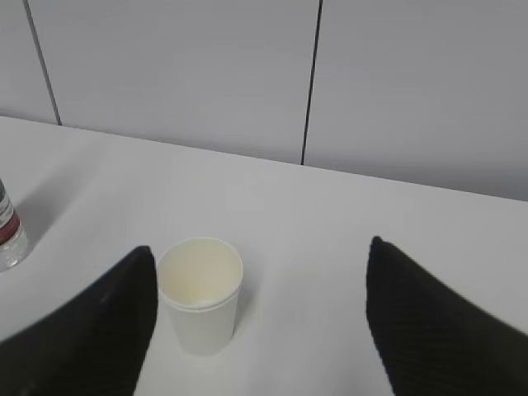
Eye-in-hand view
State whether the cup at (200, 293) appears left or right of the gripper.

left

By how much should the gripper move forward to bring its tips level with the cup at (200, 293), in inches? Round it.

9

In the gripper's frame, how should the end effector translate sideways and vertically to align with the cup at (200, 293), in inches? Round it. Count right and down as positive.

[-2, 8]

